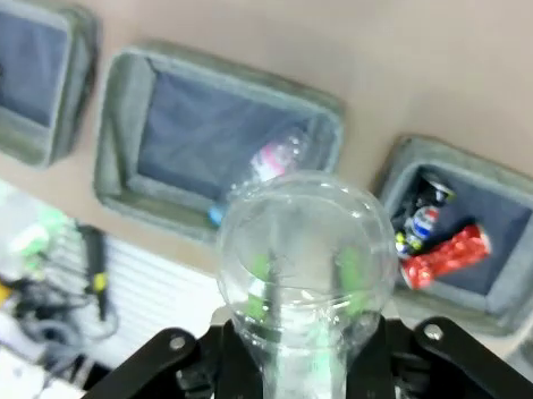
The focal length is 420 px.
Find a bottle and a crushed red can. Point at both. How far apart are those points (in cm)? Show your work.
Bottle: pixel (280, 156), depth: about 49.9 cm
Crushed red can: pixel (459, 253), depth: about 52.4 cm
Gap across the image: about 27.5 cm
Depth gap = 52.4 - 49.9 = 2.5 cm
Straight-line distance = sqrt(gap across the image^2 + depth gap^2) = sqrt(27.5^2 + 2.5^2) = 27.6 cm
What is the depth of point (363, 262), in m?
0.10
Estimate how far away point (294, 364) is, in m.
0.09
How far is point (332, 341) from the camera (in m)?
0.09
